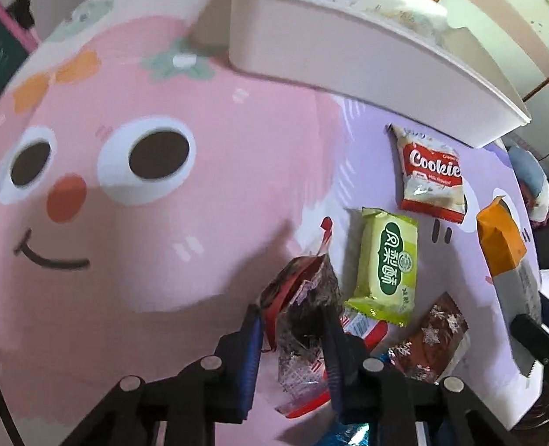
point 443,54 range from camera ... 143 mm
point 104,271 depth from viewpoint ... 128 mm
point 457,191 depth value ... 184 mm
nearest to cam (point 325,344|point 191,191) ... point 325,344
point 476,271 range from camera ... 184 mm
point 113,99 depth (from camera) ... 168 mm
